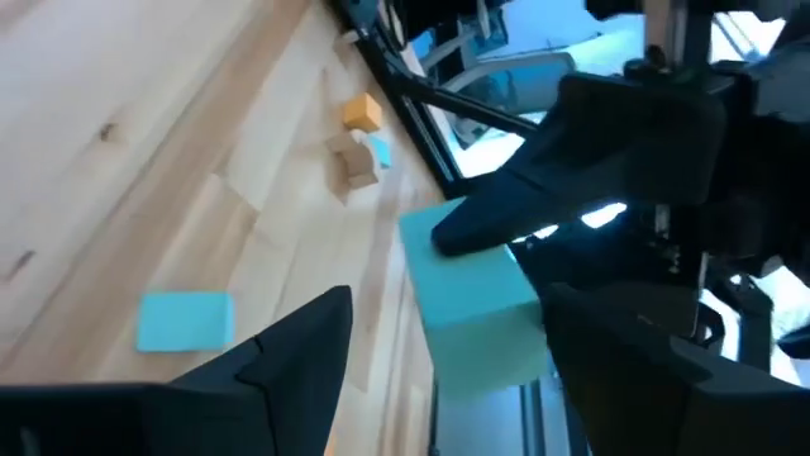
The width of the light blue block at (184, 318) is 3 centimeters.
Seen from the camera, the light blue block at (184, 318) lies at a depth of 21 centimeters.
